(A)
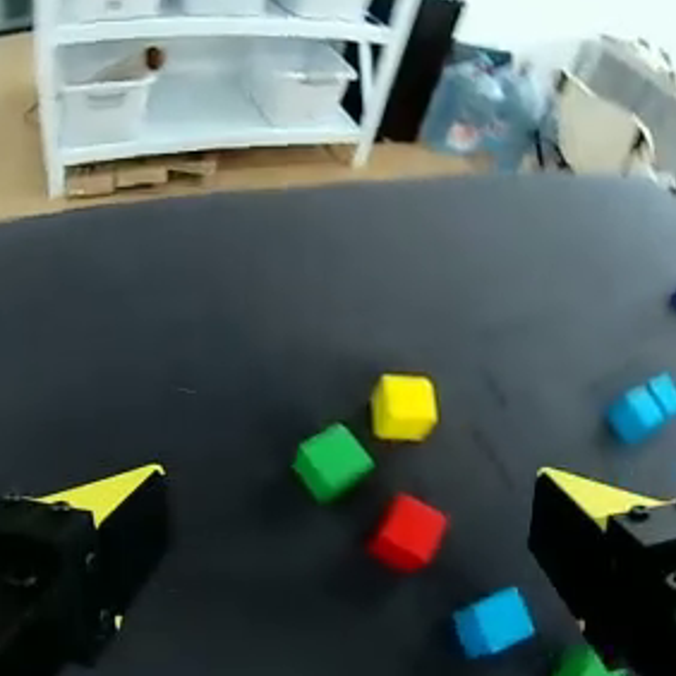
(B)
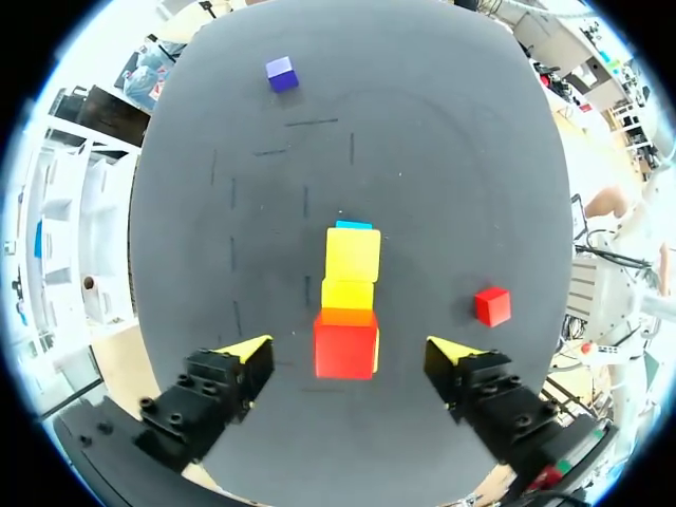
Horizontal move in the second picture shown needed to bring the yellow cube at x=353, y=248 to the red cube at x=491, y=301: right.
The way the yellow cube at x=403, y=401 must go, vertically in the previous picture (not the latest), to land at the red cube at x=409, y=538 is down.
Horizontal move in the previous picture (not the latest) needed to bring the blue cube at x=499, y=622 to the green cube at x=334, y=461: left.
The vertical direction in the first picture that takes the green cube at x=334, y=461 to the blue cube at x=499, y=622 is down.
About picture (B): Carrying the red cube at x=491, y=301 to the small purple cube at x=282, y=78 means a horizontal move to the left in the frame.
